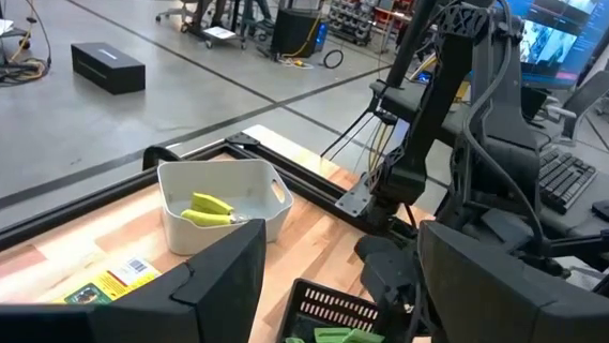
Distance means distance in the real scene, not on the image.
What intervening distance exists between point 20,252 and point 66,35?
368.1 centimetres

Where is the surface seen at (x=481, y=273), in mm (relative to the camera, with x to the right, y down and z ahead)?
(38, 22, 72)

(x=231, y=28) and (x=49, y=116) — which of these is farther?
(x=231, y=28)

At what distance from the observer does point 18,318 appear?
0.118 ft

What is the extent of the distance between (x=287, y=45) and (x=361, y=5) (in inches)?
56.54

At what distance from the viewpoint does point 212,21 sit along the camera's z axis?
408.4cm

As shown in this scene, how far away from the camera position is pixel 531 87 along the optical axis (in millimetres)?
1017

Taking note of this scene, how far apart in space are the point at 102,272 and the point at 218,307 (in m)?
0.46

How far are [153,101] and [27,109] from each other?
77.7cm

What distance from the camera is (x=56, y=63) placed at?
9.202ft

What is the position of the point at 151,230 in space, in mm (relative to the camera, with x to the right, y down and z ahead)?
(-237, 92, 540)

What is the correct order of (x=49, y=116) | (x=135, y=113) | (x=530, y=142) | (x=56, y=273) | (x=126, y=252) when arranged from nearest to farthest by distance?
1. (x=530, y=142)
2. (x=56, y=273)
3. (x=126, y=252)
4. (x=49, y=116)
5. (x=135, y=113)

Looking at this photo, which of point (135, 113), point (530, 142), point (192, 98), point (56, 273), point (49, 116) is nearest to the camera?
point (530, 142)

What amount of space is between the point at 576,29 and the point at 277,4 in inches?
155.83

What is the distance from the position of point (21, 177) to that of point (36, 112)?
2.308ft

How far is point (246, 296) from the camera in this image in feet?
0.28

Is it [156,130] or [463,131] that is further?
[156,130]

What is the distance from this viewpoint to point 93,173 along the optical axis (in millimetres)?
1866

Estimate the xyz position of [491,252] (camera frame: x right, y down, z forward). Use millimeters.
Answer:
(44, 19, 80)

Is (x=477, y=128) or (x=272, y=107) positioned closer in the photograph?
(x=477, y=128)

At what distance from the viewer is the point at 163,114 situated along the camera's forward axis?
2.55 meters

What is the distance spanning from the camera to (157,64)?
3268mm

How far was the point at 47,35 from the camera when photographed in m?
3.17
